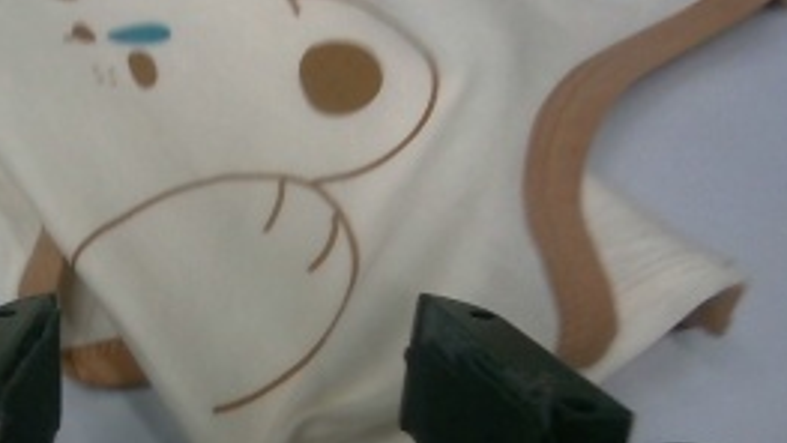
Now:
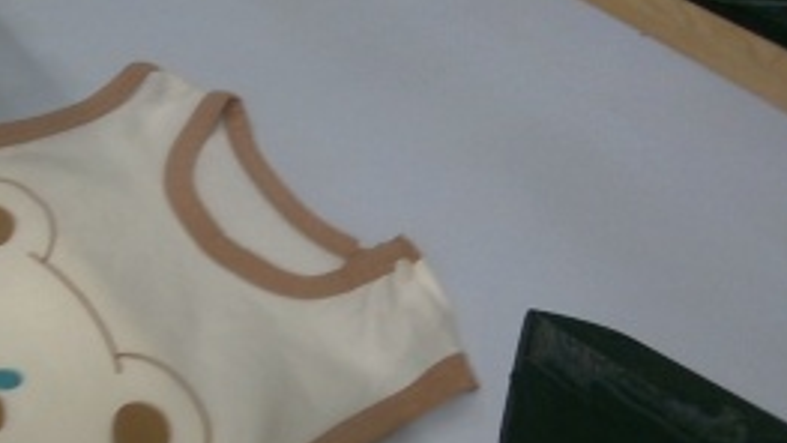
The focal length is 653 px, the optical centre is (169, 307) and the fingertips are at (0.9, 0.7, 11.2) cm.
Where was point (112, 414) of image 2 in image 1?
[297, 58]
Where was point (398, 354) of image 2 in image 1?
out of view
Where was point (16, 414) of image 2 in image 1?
[170, 69]
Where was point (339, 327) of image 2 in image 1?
out of view
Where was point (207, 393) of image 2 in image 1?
[422, 24]
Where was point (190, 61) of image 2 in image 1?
out of view
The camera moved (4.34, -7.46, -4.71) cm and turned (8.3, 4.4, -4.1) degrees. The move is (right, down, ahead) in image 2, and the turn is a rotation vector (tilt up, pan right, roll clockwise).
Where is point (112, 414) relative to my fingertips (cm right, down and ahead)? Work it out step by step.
In image 1: (297, 58)
Lens distortion: small
With the camera's turn undone = (297, 58) rotated by (-8.3, -4.4, 4.1) degrees = (255, 171)
Disparity in y = 171 - 414 = -243 px
Pixels from centre = 171 - 307 = -136 px
Depth = (focal length * move down - pixels from centre * move ahead) / disparity = (653 * (-7.46) - (-136) * (-4.71)) / (-243) = (-4871.38 - 640.56) / (-243) = -5511.94 / (-243) = 22.7 cm
Right of the camera = (x - centre x) * depth / focal length = (112 - 169) * 22.7 / 653 = -2.0 cm
Down from the camera = (y - centre y) * depth / focal length = (414 - 307) * 22.7 / 653 = 3.7 cm
Offset = (right, down, depth) - fingertips = (-2.0, 3.7, 22.7) - (0.9, 0.7, 11.2) = (-2.9, 3.0, 11.5) cm
Between the fingers? no
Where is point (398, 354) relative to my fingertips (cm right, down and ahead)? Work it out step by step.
In image 1: out of view, so can't triangulate
Estimated depth ≈ 24.2 cm
Right of the camera = (x - centre x) * depth / focal length = (398 - 169) * 24.2 / 653 = 8.5 cm
Down from the camera = (y - centre y) * depth / focal length = (354 - 307) * 24.2 / 653 = 1.7 cm
Offset = (right, down, depth) - fingertips = (8.5, 1.7, 24.2) - (0.9, 0.7, 11.2) = (7.6, 1.0, 13.0) cm
Between the fingers? no
